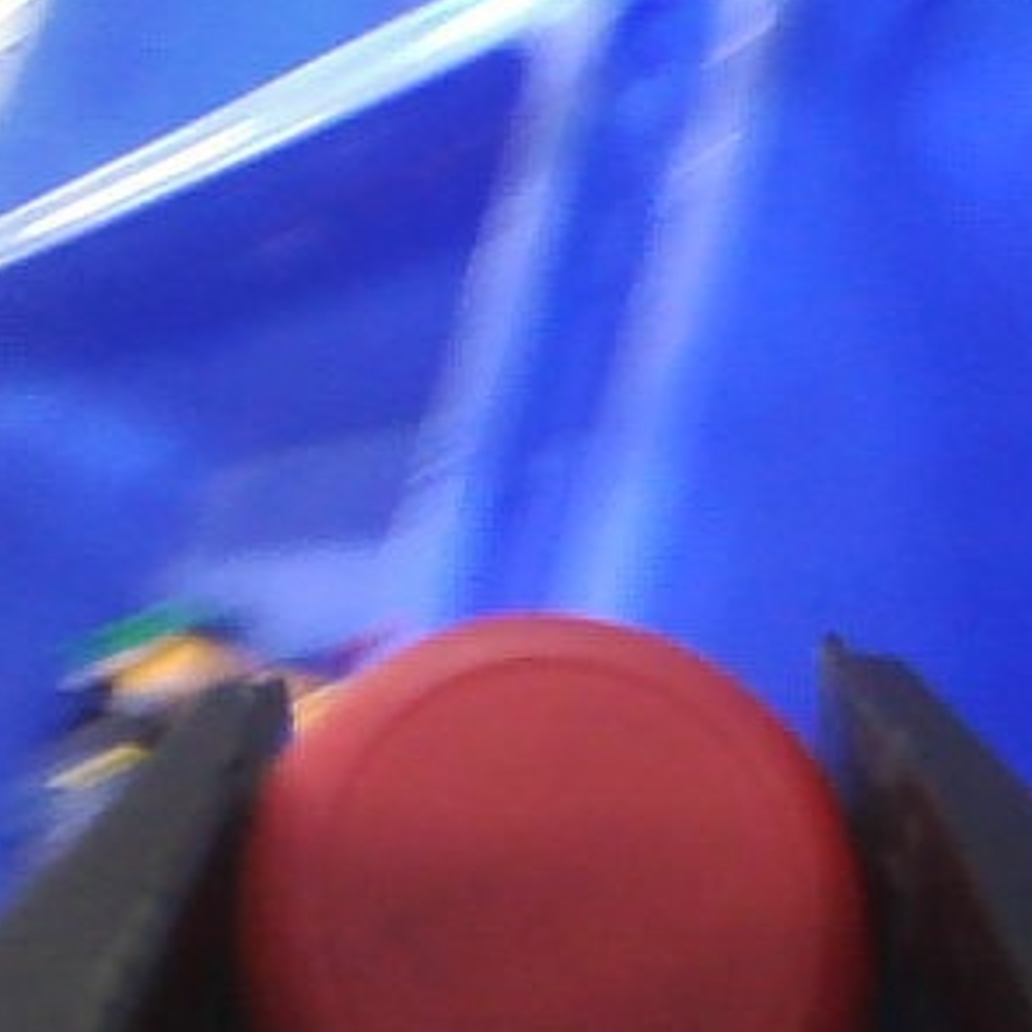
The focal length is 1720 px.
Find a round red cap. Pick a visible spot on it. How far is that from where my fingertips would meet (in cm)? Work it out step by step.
Where the fingertips would meet: pixel (565, 800), depth ~ 11.7 cm
Round red cap: pixel (550, 911), depth ~ 9.9 cm
Ahead = object depth - fingertip depth = 9.9 - 11.7 = -1.8 cm
Right of the fingertips ~ -0.1 cm
Down from the fingertips ~ 0.1 cm
Distance = sqrt(ahead**2 + right**2 + down**2) = sqrt((-1.8)**2 + (-0.1)**2 + 0.1**2) = 1.8 cm
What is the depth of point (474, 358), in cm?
35.8
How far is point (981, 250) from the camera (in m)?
0.370
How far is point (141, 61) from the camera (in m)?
0.787
